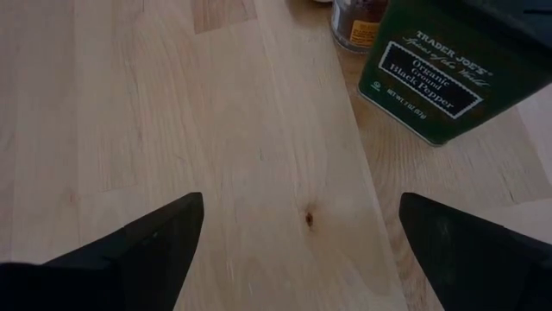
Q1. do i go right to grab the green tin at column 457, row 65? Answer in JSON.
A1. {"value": true}

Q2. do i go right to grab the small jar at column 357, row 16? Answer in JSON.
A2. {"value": true}

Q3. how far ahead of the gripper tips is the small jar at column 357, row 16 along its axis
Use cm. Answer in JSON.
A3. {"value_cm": 6}

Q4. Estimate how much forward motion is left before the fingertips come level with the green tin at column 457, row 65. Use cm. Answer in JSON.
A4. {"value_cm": 1}

